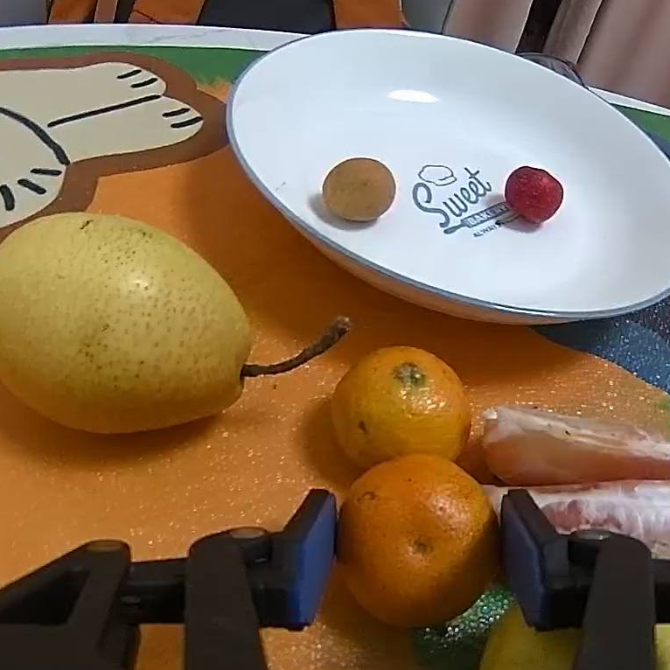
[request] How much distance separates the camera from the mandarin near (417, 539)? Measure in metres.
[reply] 0.146 m
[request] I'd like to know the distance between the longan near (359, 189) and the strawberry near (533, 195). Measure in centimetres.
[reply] 7.8 cm
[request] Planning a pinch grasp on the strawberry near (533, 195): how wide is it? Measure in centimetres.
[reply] 2.6 cm
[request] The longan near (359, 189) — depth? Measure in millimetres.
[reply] 246 mm
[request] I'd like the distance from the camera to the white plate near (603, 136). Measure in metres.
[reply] 0.317 m
